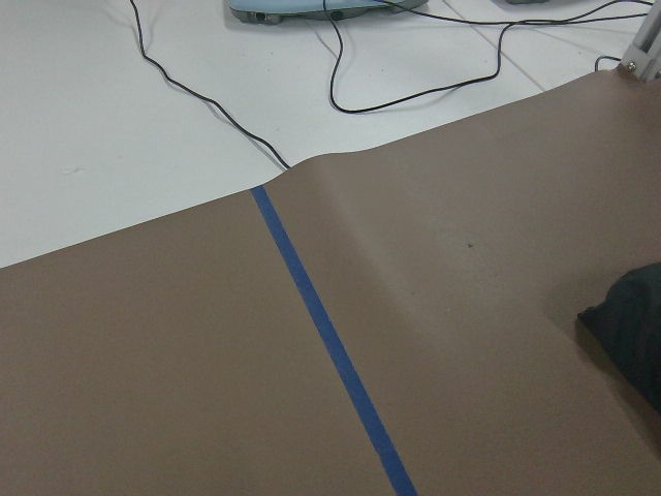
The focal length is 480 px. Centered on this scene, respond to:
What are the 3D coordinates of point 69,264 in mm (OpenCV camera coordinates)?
(-182, 9, 334)

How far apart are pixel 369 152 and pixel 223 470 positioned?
0.258m

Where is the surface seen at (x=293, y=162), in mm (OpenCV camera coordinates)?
(-42, -99, 540)

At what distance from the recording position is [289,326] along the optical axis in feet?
1.011

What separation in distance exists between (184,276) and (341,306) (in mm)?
110

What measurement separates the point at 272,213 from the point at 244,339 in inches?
3.99

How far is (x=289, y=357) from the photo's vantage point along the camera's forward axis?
0.297m

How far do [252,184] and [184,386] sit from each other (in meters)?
0.280

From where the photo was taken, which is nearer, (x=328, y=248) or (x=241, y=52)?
(x=328, y=248)

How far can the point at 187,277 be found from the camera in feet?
1.078

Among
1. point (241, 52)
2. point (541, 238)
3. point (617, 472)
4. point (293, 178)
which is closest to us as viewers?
point (617, 472)

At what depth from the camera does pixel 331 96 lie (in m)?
0.605

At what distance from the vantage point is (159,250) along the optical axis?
34.1 cm

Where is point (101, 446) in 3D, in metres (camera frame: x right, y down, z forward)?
(-0.128, 0.109, 0.268)

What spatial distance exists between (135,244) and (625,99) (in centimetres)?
43.7

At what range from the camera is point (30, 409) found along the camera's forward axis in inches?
10.98

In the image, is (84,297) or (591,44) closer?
(84,297)

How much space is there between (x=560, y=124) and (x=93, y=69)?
0.572m

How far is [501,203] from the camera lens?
366mm

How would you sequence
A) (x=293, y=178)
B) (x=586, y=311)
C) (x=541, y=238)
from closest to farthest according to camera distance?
(x=586, y=311), (x=541, y=238), (x=293, y=178)

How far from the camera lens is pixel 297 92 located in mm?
609

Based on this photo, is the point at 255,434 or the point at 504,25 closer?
the point at 255,434

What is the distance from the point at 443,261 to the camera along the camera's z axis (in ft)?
1.102
